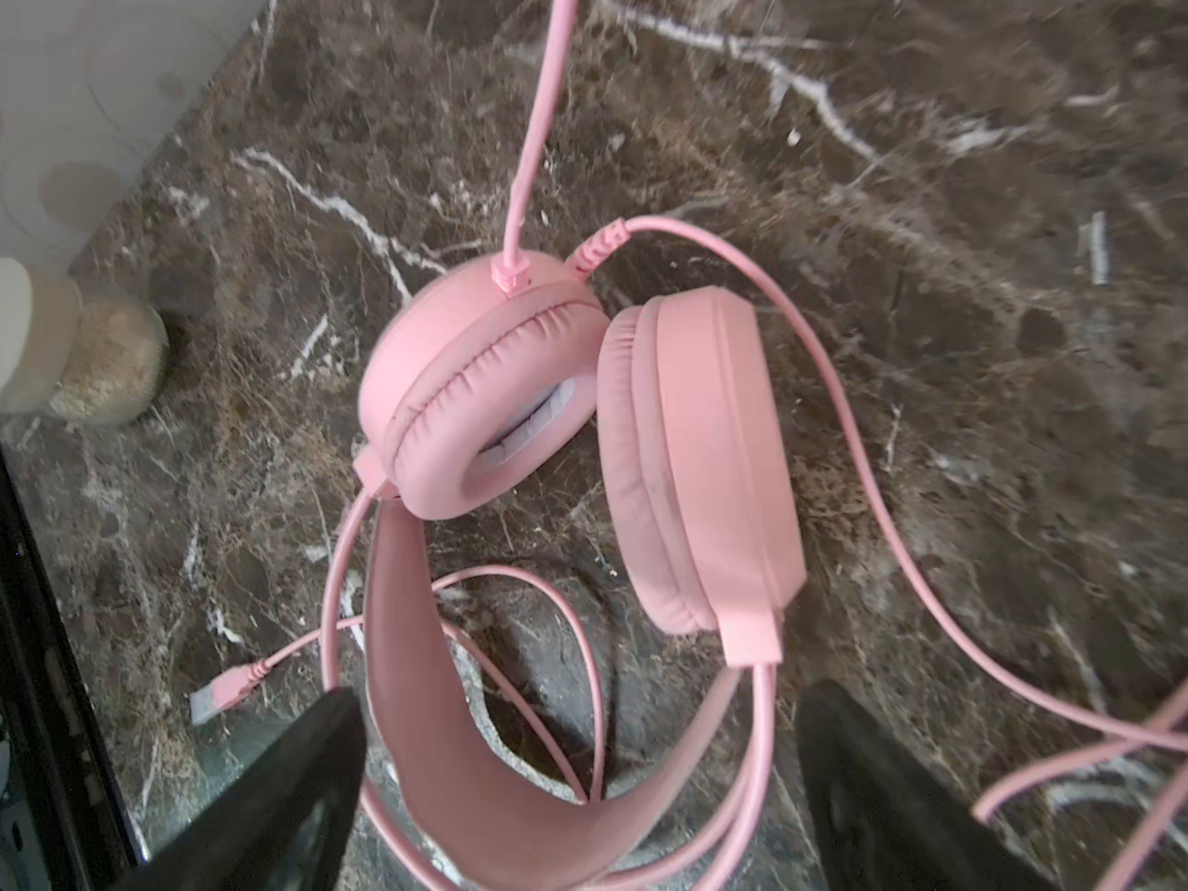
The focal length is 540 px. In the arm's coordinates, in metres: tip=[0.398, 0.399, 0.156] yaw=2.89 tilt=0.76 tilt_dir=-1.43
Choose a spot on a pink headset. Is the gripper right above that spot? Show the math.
Pink headset: pixel (696, 463)
Where the gripper would land: (655, 640)
Error right in the image ≈ 0.017 m
Error up in the image ≈ 0.046 m
Image right, in the arm's axes = (cos(yaw), sin(yaw)) = (cos(2.89), sin(2.89)) = (-0.969, 0.249)
Image up, in the arm's axes = (-sin(yaw), cos(yaw)) = (-0.249, -0.969)
Move = error right × image right + error up × image up = 0.017 × (-0.969, 0.249) + 0.046 × (-0.249, -0.969) = (-0.028, -0.040) m
Target = tip + move = (0.398, 0.399) + (-0.028, -0.040) = (0.370, 0.359) m
Length of the move = √((-0.028)² + (-0.040)²) = 0.049 m
Lined up (within 0.02 m)? 0.049 ≥ 0.02, so no
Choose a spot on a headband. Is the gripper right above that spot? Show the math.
Headband: pixel (446, 719)
Where the gripper would land: (655, 640)
Error right in the image ≈ -0.095 m
Error up in the image ≈ -0.040 m
Image right, in the arm's axes = (cos(yaw), sin(yaw)) = (cos(2.89), sin(2.89)) = (-0.969, 0.249)
Image up, in the arm's axes = (-sin(yaw), cos(yaw)) = (-0.249, -0.969)
Move = error right × image right + error up × image up = -0.095 × (-0.969, 0.249) + (-0.040) × (-0.249, -0.969) = (0.102, 0.015) m
Target = tip + move = (0.398, 0.399) + (0.102, 0.015) = (0.500, 0.414) m
Length of the move = √(0.102² + 0.015²) = 0.103 m
Lined up (within 0.02 m)? 0.103 ≥ 0.02, so no
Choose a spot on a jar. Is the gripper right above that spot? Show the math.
Jar: pixel (56, 344)
Where the gripper would land: (655, 640)
Error right in the image ≈ -0.324 m
Error up in the image ≈ 0.122 m
Image right, in the arm's axes = (cos(yaw), sin(yaw)) = (cos(2.89), sin(2.89)) = (-0.969, 0.249)
Image up, in the arm's axes = (-sin(yaw), cos(yaw)) = (-0.249, -0.969)
Move = error right × image right + error up × image up = -0.324 × (-0.969, 0.249) + 0.122 × (-0.249, -0.969) = (0.284, -0.199) m
Target = tip + move = (0.398, 0.399) + (0.284, -0.199) = (0.682, 0.200) m
Length of the move = √(0.284² + (-0.199)²) = 0.347 m
Lined up (within 0.02 m)? 0.347 ≥ 0.02, so no
